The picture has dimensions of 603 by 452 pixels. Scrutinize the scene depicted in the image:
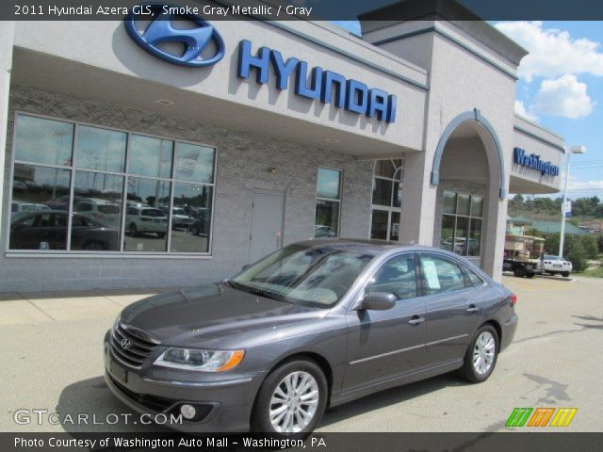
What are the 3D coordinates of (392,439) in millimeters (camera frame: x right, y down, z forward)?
(745, 1749, 4211)

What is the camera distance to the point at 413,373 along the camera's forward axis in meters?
5.00

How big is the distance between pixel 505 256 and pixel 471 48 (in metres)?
17.8

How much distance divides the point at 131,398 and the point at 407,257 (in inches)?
115

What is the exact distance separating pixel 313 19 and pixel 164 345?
26.3ft

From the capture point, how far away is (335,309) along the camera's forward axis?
4.34 meters

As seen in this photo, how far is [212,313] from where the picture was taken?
13.6 ft

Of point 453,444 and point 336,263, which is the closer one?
point 453,444

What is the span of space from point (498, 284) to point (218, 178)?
6.95 meters

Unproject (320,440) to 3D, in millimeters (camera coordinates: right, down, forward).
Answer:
(154, 1706, 4090)

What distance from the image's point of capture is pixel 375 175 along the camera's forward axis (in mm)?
15695

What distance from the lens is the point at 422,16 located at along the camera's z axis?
12516 mm

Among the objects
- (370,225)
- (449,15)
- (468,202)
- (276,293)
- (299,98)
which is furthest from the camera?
(468,202)

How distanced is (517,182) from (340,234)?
845 centimetres

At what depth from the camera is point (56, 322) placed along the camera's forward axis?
23.5 ft

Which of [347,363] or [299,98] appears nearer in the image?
[347,363]

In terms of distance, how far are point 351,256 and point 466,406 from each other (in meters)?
1.88

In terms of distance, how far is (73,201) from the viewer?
948cm

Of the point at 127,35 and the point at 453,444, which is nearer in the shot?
the point at 453,444

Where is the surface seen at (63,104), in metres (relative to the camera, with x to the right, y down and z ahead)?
(-4.25, -2.16, 9.18)

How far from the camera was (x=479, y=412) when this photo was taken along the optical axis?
496 centimetres

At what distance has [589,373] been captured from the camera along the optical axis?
6617 millimetres

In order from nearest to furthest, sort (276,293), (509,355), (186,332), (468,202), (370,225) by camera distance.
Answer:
(186,332), (276,293), (509,355), (370,225), (468,202)
